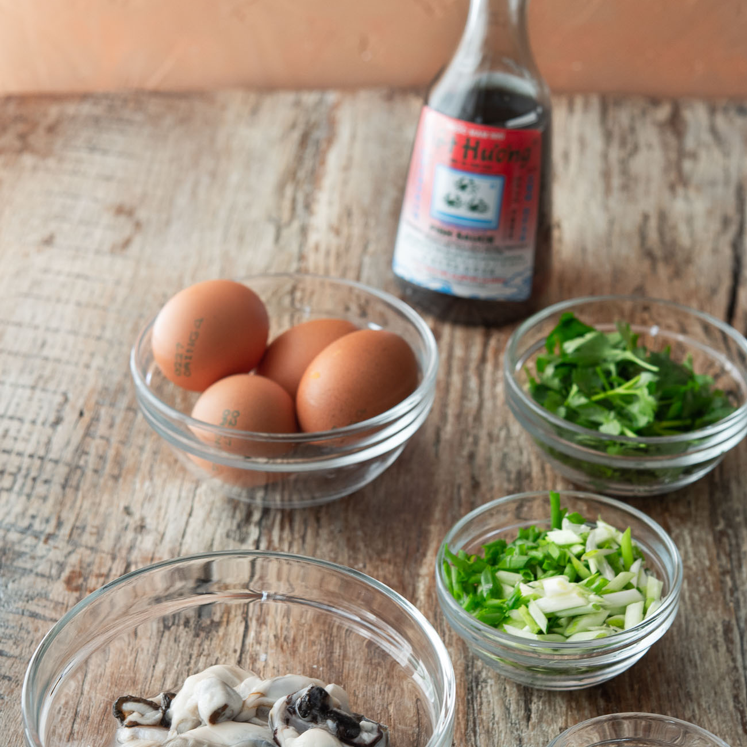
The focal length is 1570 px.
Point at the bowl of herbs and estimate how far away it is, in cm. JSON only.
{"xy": [631, 392], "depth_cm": 64.0}
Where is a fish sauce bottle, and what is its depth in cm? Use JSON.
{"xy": [484, 146], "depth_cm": 68.8}
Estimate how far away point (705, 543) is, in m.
0.628
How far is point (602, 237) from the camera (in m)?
0.825
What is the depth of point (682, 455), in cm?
62.3
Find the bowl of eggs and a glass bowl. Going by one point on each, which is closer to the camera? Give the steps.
Bowl of eggs: pixel (285, 384), depth ~ 62.8 cm
Glass bowl: pixel (265, 642), depth ~ 55.4 cm
Compare the depths: 55.4 < 62.8
Closer to the camera: glass bowl
